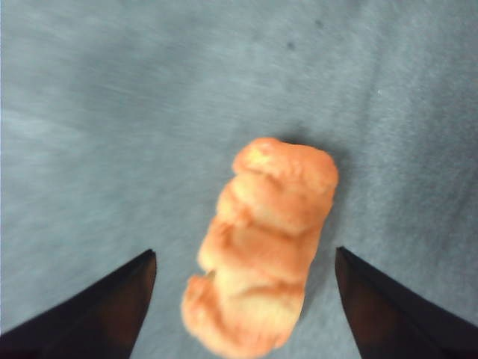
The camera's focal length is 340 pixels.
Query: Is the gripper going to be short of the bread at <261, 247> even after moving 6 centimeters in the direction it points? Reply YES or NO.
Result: NO
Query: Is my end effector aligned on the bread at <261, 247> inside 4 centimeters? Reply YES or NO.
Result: YES
